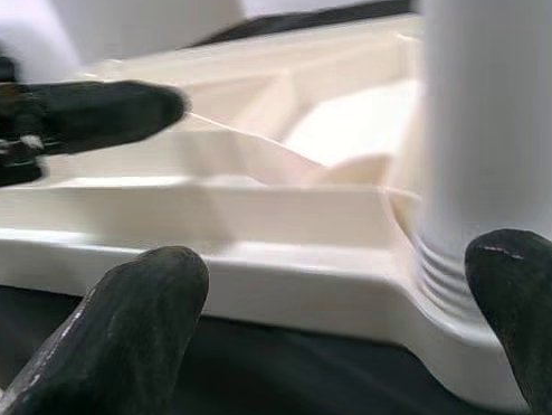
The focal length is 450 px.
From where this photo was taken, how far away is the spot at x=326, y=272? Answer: 6.7 in.
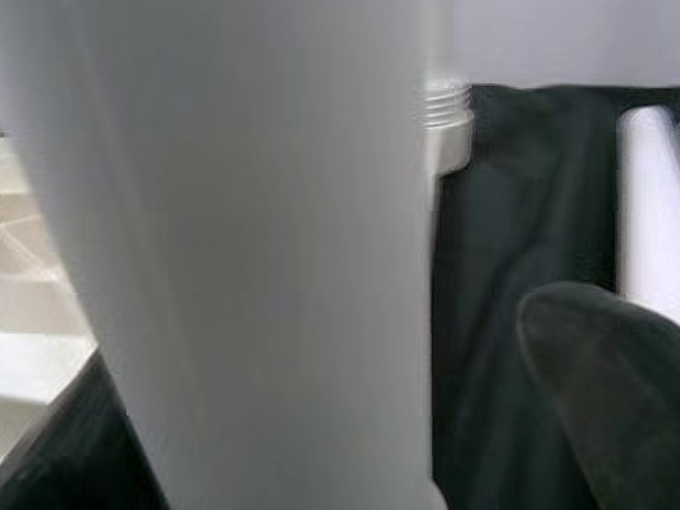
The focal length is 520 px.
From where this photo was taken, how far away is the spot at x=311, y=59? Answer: 1.9 in.
